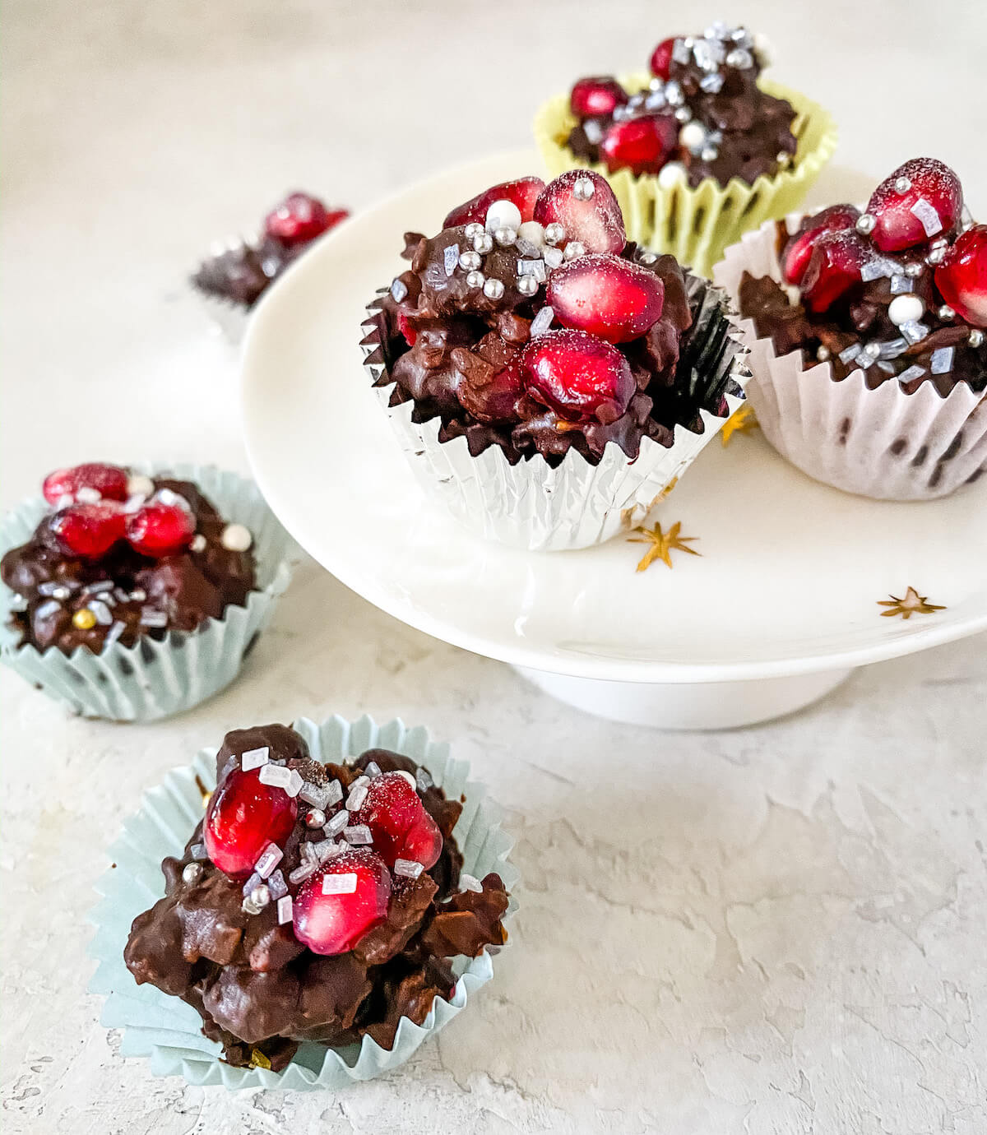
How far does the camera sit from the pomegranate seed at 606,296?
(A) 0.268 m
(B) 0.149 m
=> B
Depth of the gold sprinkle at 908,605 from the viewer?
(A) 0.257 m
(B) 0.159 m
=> B
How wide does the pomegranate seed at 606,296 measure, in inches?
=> 0.3 in
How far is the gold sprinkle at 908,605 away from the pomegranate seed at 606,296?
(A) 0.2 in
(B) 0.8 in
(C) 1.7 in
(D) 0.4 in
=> C
